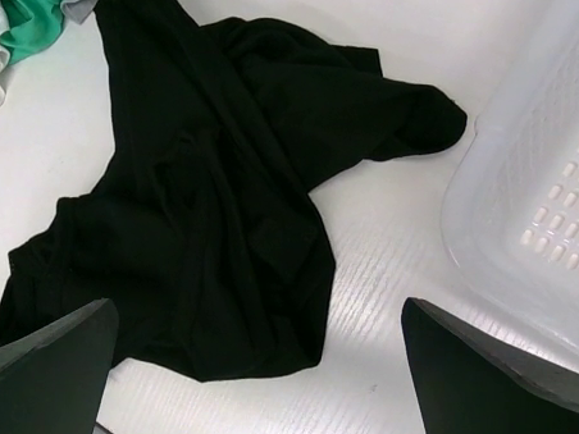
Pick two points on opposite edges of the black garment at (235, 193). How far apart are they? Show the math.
Physical size ≈ 23.8 cm
Edge pixels: (180, 372), (288, 25)
Apparent size = √((288 − 180)² + (372 − 25)²) = 363 px
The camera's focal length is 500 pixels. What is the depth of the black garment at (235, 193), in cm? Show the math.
Depth = focal length × physical size / apparent size = 500 × 23.8 / 363 = 32.8 cm
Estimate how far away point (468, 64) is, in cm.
32.2
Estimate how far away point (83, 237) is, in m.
0.33
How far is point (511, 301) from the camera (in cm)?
20.4
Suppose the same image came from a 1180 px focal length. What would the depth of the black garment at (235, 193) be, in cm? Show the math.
Depth = focal length × physical size / apparent size = 1180 × 23.8 / 363 = 77.4 cm
